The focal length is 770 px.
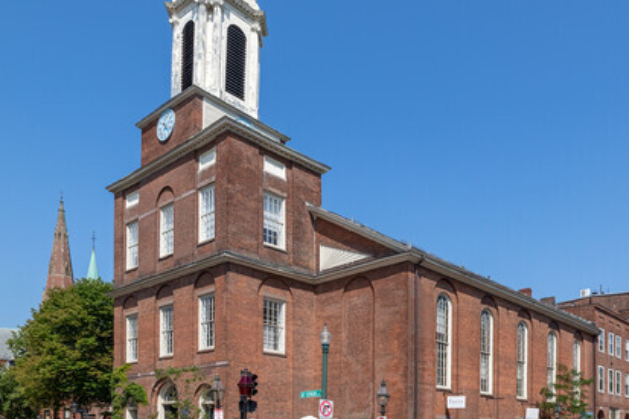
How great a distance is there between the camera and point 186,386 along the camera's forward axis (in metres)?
34.1

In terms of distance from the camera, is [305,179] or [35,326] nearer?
[305,179]

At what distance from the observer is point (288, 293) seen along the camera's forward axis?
38.6 meters

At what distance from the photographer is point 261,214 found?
3807cm

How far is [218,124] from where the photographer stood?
37.2 m

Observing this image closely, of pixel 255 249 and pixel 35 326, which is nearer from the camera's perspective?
pixel 255 249

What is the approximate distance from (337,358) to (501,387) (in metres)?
9.93

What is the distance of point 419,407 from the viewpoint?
34265 millimetres

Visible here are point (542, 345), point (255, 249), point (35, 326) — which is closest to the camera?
point (255, 249)

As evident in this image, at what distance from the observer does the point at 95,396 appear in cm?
5315

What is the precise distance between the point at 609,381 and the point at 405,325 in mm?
30803

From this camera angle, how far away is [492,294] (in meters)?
41.7

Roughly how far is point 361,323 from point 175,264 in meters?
10.00

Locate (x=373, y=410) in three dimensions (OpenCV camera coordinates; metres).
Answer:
(2.73, 9.21, 35.30)

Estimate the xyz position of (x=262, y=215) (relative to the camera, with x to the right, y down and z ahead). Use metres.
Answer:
(-2.53, 0.30, 38.22)

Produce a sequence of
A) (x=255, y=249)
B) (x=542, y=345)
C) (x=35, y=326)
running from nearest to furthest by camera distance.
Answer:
(x=255, y=249)
(x=542, y=345)
(x=35, y=326)

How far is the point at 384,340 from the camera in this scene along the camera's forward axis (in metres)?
35.6

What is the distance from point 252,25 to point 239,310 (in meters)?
17.2

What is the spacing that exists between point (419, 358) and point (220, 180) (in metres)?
12.5

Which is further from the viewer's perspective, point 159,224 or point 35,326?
point 35,326

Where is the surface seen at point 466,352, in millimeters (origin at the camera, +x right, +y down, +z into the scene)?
(7710, 7254, 38731)

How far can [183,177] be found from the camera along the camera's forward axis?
40.1 meters

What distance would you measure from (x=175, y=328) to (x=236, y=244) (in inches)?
227
